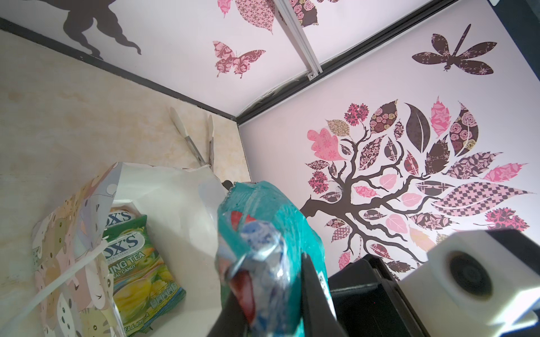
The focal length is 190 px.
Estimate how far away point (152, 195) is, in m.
0.343
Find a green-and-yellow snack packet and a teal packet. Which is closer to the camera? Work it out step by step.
Green-and-yellow snack packet: at (147, 293), depth ≈ 29.5 cm
Teal packet: at (267, 234), depth ≈ 7.0 cm
Comparison: 7.0 < 29.5
Answer: teal packet
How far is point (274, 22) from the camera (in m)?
0.541
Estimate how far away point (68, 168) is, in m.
0.338
